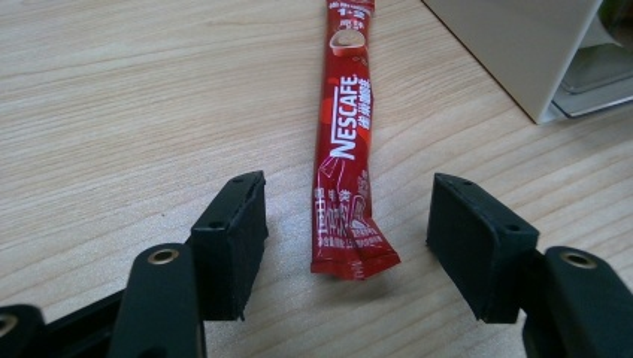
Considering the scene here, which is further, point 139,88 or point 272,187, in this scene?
point 139,88

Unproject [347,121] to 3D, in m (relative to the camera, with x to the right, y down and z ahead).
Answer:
(0.011, -0.021, 0.117)

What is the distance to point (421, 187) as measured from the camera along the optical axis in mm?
118

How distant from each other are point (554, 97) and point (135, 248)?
0.546 ft

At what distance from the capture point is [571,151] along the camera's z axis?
12.7cm

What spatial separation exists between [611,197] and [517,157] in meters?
0.03

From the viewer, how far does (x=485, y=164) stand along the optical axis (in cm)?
12.3

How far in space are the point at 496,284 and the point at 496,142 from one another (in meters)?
0.08

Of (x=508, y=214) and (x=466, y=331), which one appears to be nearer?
(x=508, y=214)

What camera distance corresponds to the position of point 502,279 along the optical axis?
64 millimetres

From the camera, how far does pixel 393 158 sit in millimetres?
124

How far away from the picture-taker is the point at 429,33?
0.16 metres

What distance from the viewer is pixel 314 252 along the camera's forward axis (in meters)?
0.10

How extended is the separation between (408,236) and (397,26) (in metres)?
0.11

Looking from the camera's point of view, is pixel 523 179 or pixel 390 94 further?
pixel 390 94

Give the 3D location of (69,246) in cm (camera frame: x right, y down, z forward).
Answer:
(-8.1, 2.2, 10.5)

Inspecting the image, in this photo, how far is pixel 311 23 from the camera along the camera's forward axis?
0.546 feet
